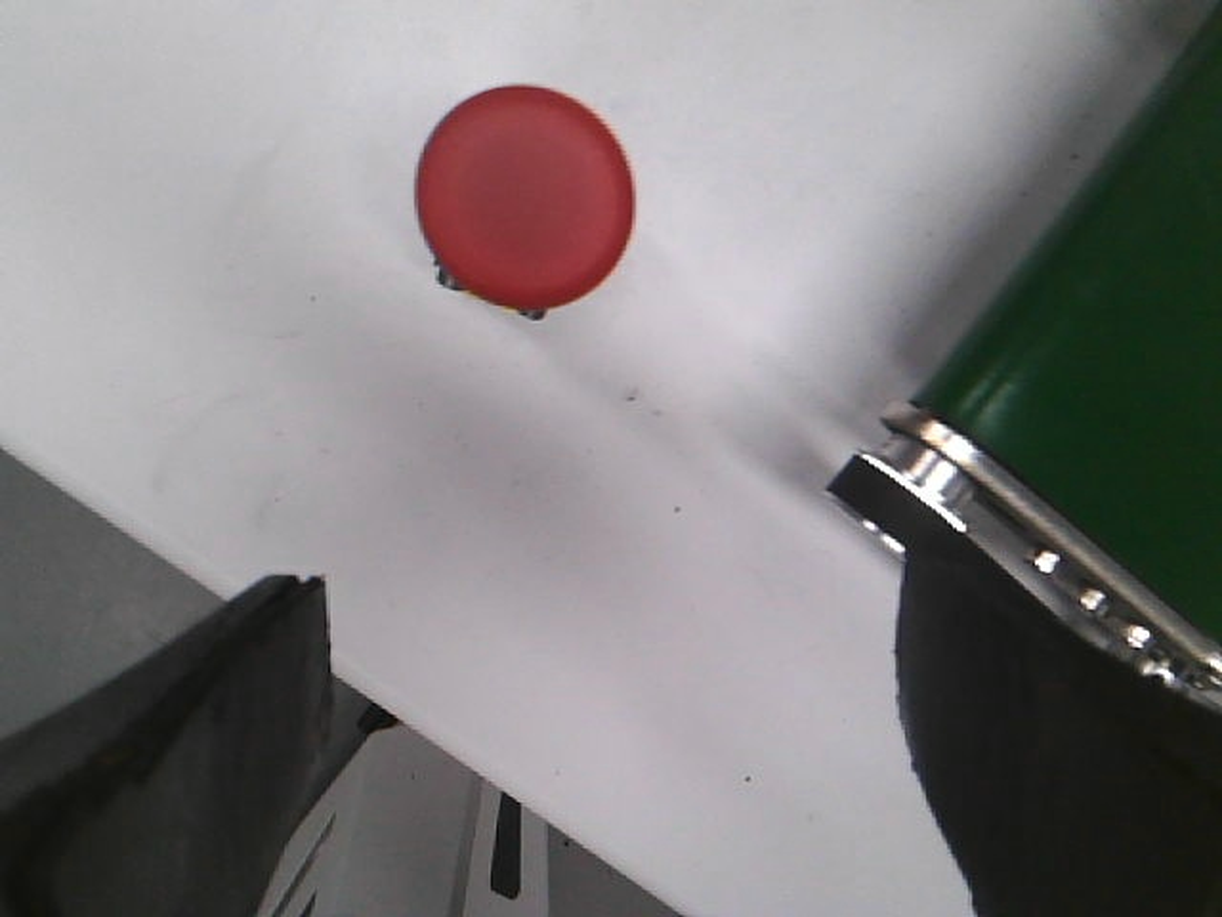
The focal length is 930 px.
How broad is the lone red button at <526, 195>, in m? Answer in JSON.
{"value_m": 0.038}
